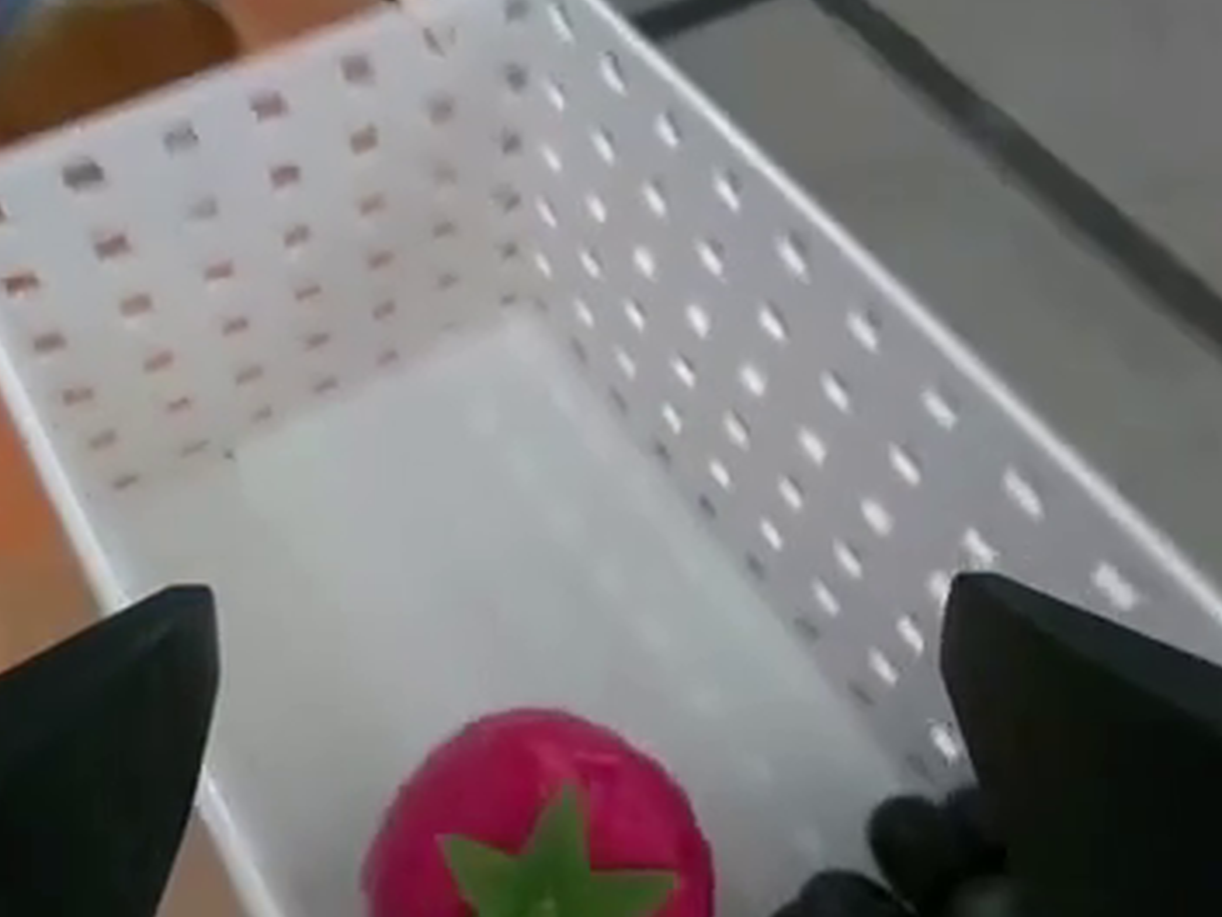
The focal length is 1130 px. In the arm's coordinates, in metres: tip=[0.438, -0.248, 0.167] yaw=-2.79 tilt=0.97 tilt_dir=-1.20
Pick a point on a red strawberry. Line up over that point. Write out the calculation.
Red strawberry: at (543, 870)
Where the gripper would land: (580, 891)
Error right in the image ≈ -0.006 m
Error up in the image ≈ 0.003 m
Image right, in the arm's axes = (cos(yaw), sin(yaw)) = (cos(-2.79), sin(-2.79)) = (-0.939, -0.344)
Image up, in the arm's axes = (-sin(yaw), cos(yaw)) = (0.344, -0.939)
Move = error right * image right + error up * image up = -0.006 * (-0.939, -0.344) + 0.003 * (0.344, -0.939) = (0.007, -0.001) m
Target = tip + move = (0.438, -0.248) + (0.007, -0.001) = (0.445, -0.249) m
Length of the move = sqrt(0.007^2 + (-0.001)^2) = 0.007 m
Already lined up (within 0.02 m)? 0.007 < 0.02, so yes
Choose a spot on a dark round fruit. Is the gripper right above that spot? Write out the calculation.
Dark round fruit: at (918, 845)
Where the gripper would land: (580, 891)
Error right in the image ≈ 0.063 m
Error up in the image ≈ 0.012 m
Image right, in the arm's axes = (cos(yaw), sin(yaw)) = (cos(-2.79), sin(-2.79)) = (-0.939, -0.344)
Image up, in the arm's axes = (-sin(yaw), cos(yaw)) = (0.344, -0.939)
Move = error right * image right + error up * image up = 0.063 * (-0.939, -0.344) + 0.012 * (0.344, -0.939) = (-0.055, -0.033) m
Target = tip + move = (0.438, -0.248) + (-0.055, -0.033) = (0.383, -0.281) m
Length of the move = sqrt((-0.055)^2 + (-0.033)^2) = 0.064 m
Lined up (within 0.02 m)? 0.064 >= 0.02, so no
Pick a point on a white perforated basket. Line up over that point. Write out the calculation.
White perforated basket: at (473, 376)
Where the gripper would land: (580, 891)
Error right in the image ≈ -0.023 m
Error up in the image ≈ 0.157 m
Image right, in the arm's axes = (cos(yaw), sin(yaw)) = (cos(-2.79), sin(-2.79)) = (-0.939, -0.344)
Image up, in the arm's axes = (-sin(yaw), cos(yaw)) = (0.344, -0.939)
Move = error right * image right + error up * image up = -0.023 * (-0.939, -0.344) + 0.157 * (0.344, -0.939) = (0.076, -0.140) m
Target = tip + move = (0.438, -0.248) + (0.076, -0.140) = (0.514, -0.388) m
Length of the move = sqrt(0.076^2 + (-0.140)^2) = 0.159 m
Already lined up (within 0.02 m)? 0.159 >= 0.02, so no
